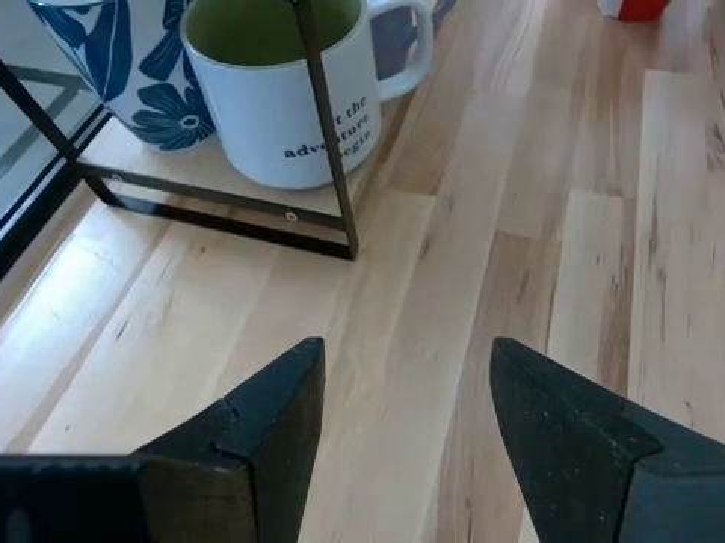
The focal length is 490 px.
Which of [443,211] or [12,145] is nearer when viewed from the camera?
[443,211]

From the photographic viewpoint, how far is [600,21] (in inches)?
17.09

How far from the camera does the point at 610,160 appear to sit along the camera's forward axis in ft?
1.140

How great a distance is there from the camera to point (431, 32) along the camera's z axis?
0.938ft

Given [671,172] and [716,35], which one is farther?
[716,35]

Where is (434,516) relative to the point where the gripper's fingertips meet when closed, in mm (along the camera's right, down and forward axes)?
(23, 101, 129)

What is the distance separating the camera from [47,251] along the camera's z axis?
0.350 m

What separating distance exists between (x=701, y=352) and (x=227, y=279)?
0.287m

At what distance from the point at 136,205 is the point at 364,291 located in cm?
18.5

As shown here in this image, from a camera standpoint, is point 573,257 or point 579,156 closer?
point 573,257

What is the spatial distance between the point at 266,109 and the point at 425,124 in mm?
177

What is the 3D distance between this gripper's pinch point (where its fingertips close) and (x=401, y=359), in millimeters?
177

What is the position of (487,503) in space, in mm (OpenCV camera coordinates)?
(62, 115, 239)

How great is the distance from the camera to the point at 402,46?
0.303 metres

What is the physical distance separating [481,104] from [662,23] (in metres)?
0.192

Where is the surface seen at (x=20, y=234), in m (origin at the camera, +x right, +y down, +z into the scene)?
(-0.242, -0.026, 0.348)

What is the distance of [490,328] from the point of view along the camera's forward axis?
28.8 centimetres

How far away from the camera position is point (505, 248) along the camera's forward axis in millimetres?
317

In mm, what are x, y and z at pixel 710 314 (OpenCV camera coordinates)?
(203, 25, 279)

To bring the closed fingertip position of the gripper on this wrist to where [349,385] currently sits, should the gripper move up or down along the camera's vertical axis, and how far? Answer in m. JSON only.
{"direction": "down", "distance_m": 0.045}

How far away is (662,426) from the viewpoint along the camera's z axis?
66 mm

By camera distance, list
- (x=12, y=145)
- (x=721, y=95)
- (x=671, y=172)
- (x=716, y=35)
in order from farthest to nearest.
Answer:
(x=12, y=145), (x=716, y=35), (x=721, y=95), (x=671, y=172)

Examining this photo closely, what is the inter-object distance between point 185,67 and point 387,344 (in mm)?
194

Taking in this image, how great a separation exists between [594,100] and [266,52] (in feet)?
0.893

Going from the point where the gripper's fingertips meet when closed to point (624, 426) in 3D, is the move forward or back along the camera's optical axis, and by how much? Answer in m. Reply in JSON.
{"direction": "back", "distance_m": 0.043}

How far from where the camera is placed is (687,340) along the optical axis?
0.272 metres

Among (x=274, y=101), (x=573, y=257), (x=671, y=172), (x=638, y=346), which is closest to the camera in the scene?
(x=274, y=101)
